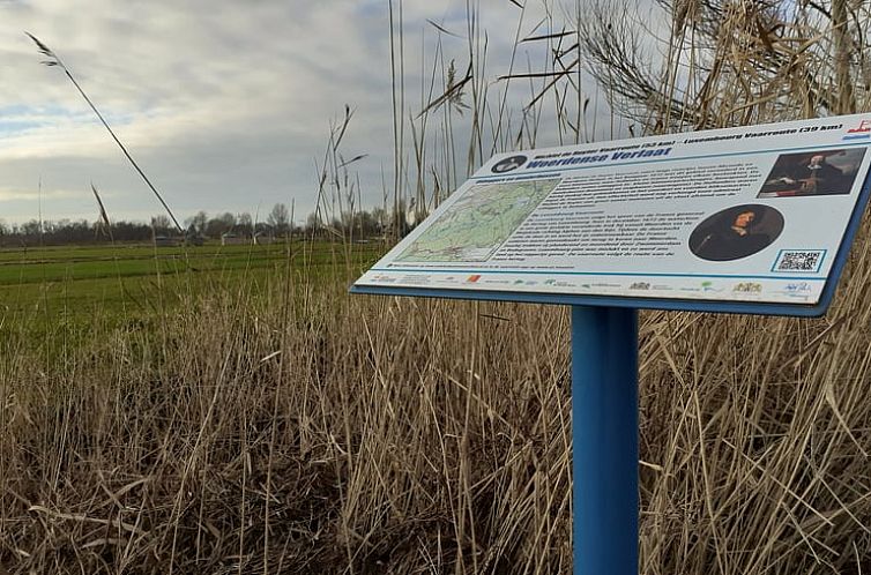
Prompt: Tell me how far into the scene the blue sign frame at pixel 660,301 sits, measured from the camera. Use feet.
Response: 5.6ft

